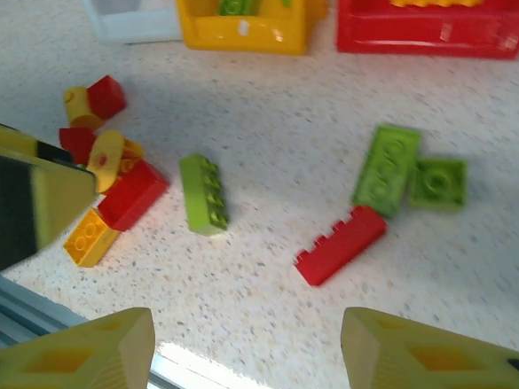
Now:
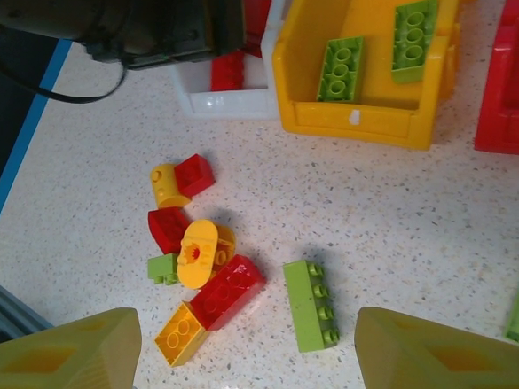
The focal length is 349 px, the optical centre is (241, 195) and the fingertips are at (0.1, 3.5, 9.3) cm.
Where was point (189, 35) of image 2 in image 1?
out of view
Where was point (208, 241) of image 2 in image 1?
[115, 148]
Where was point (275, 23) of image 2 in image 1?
out of view
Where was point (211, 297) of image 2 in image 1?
[117, 200]
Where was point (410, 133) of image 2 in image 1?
[286, 39]
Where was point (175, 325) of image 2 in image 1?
[83, 229]
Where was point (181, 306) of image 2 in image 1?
[89, 211]
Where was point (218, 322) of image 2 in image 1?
[123, 222]
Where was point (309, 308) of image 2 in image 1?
[198, 193]
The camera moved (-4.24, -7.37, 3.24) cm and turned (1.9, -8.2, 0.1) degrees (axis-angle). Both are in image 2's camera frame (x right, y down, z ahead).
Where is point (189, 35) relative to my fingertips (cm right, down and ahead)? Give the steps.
Same point in image 1: out of view, so can't triangulate
Depth by eye ≈ 22.4 cm
Right of the camera = (x - centre x) * depth / focal length = (189 - 241) * 22.4 / 349 = -3.3 cm
Down from the camera = (y - centre y) * depth / focal length = (35 - 195) * 22.4 / 349 = -10.3 cm
Offset = (right, down, depth) - fingertips = (-3.3, -10.3, 22.4) - (0.1, 3.5, 9.3) = (-3.4, -13.8, 13.1) cm
Between the fingers? no
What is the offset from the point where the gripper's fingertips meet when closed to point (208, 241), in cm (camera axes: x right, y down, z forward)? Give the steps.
Same point in image 1: (115, 148)
Lens distortion: small
Without the rotation = (115, 148) rotated by (-1.9, 8.2, -0.1) degrees = (169, 162)
Parallax in y = 162 - 241 = -79 px
Pixels from centre = 162 - 195 = -33 px
Depth = (focal length * move down - pixels from centre * move ahead) / parallax = (349 * (-7.37) - (-33) * 3.24) / (-79) = (-2572.13 - (-106.92)) / (-79) = -2465.21 / (-79) = 31.2 cm
Right of the camera = (x - centre x) * depth / focal length = (208 - 241) * 31.2 / 349 = -3.0 cm
Down from the camera = (y - centre y) * depth / focal length = (241 - 195) * 31.2 / 349 = 4.1 cm
Offset = (right, down, depth) - fingertips = (-3.0, 4.1, 31.2) - (0.1, 3.5, 9.3) = (-3.1, 0.6, 21.9) cm
Between the fingers? no
